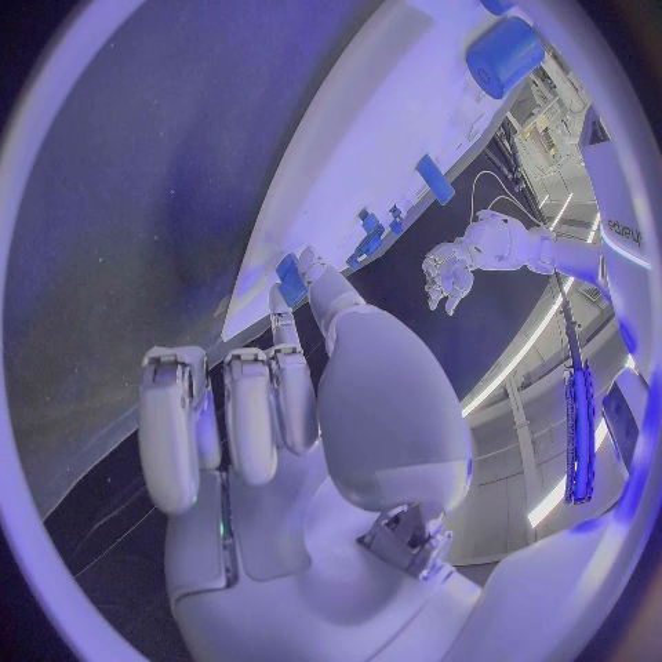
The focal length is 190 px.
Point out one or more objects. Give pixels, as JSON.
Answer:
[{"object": "small blue peg", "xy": [291, 275]}]

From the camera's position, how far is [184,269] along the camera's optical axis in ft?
0.240

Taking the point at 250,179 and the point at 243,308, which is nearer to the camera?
the point at 250,179

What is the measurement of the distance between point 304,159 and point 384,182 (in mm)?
77

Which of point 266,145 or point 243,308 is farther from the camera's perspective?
point 243,308

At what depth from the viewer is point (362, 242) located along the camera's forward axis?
270 mm

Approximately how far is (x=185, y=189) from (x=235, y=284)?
0.078 meters

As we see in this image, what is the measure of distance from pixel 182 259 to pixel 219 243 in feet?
0.066

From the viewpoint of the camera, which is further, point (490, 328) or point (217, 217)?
point (490, 328)

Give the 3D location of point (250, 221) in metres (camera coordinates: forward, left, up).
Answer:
(0.086, 0.038, 0.046)

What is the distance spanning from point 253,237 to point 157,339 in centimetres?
8.0

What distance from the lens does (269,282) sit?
0.487 feet

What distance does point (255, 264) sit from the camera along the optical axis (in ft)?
0.368

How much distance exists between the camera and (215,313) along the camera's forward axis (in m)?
0.129

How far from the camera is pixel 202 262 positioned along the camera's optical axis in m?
0.080

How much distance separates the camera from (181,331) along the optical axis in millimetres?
107

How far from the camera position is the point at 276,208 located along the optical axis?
0.265ft

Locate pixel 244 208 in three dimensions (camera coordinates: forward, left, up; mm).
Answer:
(77, 38, 46)
